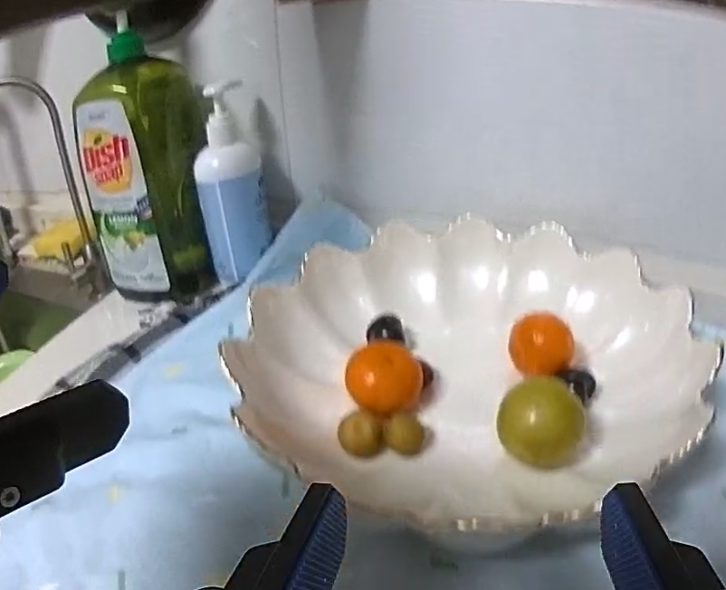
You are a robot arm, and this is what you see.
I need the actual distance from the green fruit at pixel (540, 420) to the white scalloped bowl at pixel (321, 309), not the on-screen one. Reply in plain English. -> About 0.185 metres apart.
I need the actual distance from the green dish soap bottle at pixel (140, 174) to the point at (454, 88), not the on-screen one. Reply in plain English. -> About 0.268 metres apart.
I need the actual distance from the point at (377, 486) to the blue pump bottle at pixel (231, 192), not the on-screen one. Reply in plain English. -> About 0.285 metres apart.
